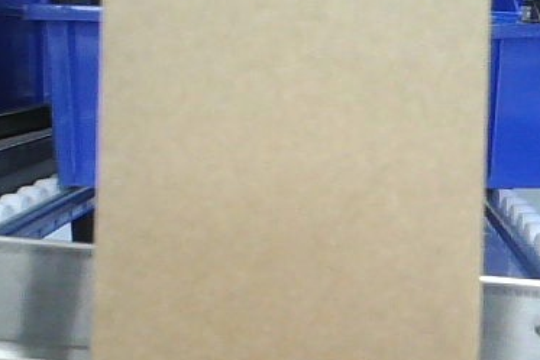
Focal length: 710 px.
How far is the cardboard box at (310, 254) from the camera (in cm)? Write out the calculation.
Real span: about 4.7 cm
Edge pixels: (94, 248), (480, 260)
Span in pixels = sqrt((480 - 94)^2 + (260 - 248)^2) = 386 px
Distance = focal length * real span / span in pixels = 710 * 4.7 / 386 = 8.6 cm
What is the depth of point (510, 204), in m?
0.825
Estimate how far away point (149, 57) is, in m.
0.086
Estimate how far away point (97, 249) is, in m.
0.087
